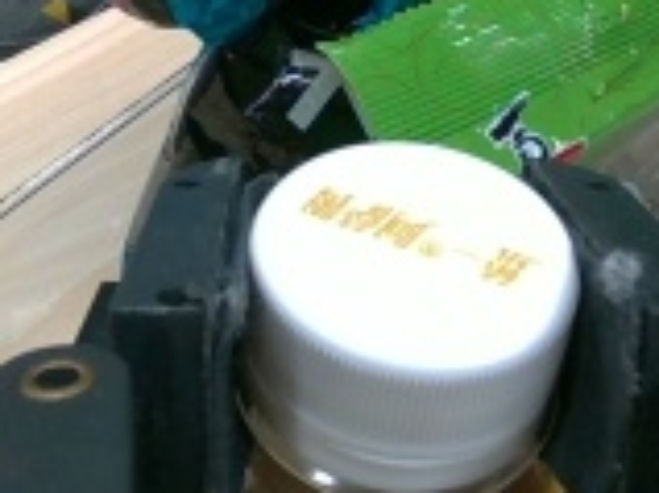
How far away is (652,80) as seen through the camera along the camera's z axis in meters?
0.16

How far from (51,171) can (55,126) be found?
33 mm

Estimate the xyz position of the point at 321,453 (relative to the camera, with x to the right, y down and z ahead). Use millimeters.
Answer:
(-1, 18, 82)

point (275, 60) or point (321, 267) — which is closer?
point (321, 267)

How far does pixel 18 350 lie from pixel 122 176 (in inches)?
3.27

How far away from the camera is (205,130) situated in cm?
18.1

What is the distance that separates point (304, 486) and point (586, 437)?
0.086 ft

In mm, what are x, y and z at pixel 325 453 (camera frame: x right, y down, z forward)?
(0, 18, 82)

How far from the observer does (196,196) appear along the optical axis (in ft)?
0.31

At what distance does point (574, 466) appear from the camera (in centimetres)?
8.7

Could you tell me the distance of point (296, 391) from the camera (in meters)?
0.08

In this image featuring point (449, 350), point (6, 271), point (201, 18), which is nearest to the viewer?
point (449, 350)

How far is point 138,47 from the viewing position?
0.39 meters

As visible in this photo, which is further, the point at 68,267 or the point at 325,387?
the point at 68,267

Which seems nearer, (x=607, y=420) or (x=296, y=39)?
(x=607, y=420)

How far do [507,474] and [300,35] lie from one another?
0.10m

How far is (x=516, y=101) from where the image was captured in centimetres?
14.9

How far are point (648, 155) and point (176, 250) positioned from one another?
12.9 cm

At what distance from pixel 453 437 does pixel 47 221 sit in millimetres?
258

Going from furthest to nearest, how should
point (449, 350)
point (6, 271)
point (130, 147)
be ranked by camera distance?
point (130, 147), point (6, 271), point (449, 350)

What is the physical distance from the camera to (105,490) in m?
0.06

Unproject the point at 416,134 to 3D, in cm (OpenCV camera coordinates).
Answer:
(1.3, -1.8, 13.9)

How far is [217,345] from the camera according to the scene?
78mm
